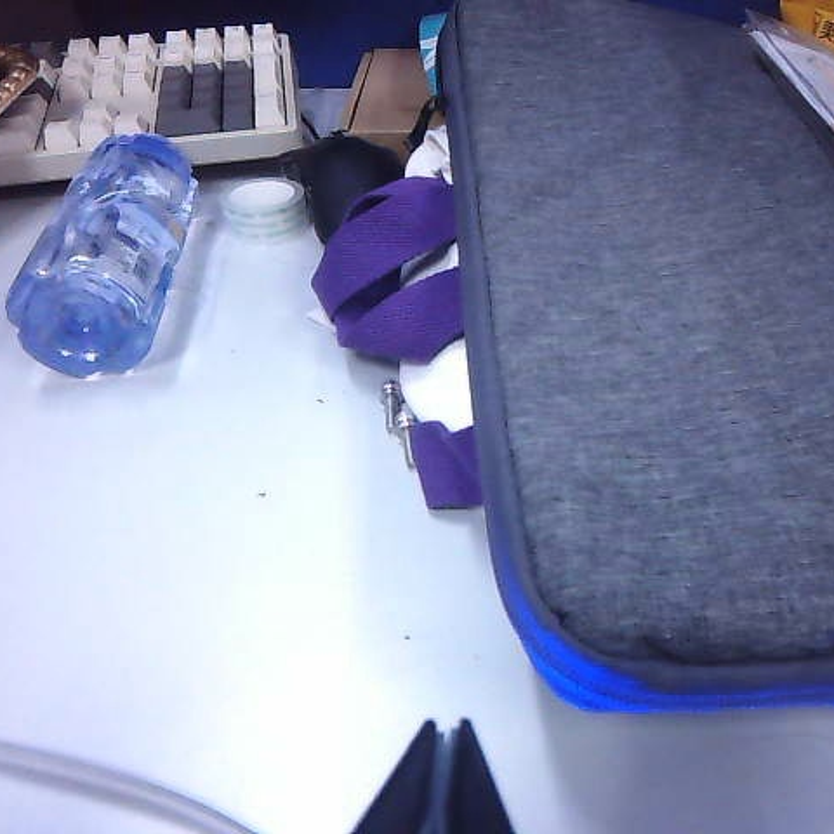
the bottle physical width = 5.8cm
closer: the grey padded sleeve or the small round lid = the grey padded sleeve
camera range to the bottle = 33.0cm
